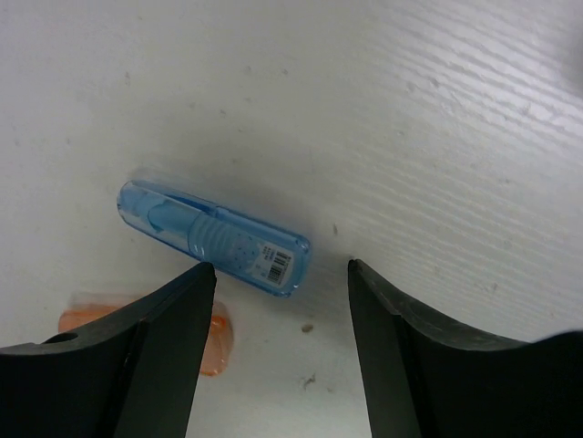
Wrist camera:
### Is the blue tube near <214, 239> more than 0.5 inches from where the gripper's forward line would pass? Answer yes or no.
Yes.

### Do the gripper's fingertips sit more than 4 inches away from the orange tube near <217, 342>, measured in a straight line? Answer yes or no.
No.

